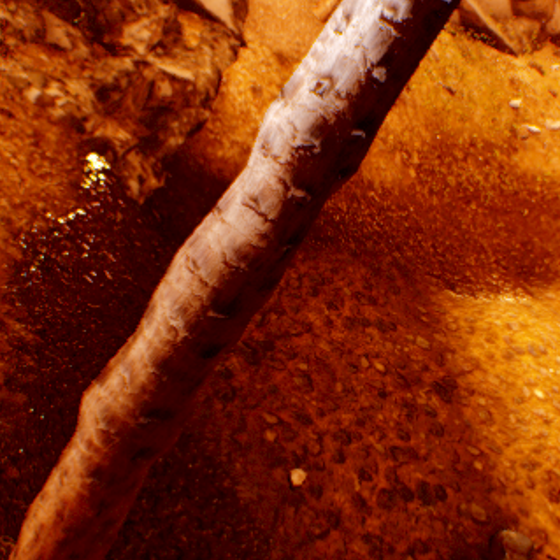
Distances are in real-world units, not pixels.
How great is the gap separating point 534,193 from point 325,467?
9464mm

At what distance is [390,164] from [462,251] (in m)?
2.54

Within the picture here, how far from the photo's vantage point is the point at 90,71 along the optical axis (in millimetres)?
9554

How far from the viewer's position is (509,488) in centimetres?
789

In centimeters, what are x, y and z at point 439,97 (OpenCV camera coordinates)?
(376, -416, 1316)

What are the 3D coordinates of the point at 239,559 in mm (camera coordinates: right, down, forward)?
(-412, 2947, 5717)

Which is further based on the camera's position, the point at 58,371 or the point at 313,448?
the point at 313,448

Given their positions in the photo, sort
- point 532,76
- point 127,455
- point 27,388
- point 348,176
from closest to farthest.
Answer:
point 348,176, point 127,455, point 27,388, point 532,76

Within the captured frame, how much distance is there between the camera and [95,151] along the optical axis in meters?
8.52

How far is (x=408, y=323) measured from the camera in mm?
10196

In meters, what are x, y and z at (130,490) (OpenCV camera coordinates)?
(-0.67, 0.98, 2.60)

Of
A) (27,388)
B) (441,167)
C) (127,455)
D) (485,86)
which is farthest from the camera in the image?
(485,86)

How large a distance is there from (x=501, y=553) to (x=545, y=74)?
13.0m

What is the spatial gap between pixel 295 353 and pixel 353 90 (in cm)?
694

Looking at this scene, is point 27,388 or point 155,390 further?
point 27,388

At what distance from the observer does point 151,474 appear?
614cm

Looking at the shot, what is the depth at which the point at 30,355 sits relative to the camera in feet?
20.3

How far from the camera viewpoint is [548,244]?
1287 cm

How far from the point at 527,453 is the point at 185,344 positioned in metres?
8.27

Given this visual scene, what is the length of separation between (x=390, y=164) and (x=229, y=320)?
35.2 ft

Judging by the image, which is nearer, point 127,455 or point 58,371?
point 127,455

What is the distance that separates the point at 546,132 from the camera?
14.0 meters

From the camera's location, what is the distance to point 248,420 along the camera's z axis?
7217 millimetres
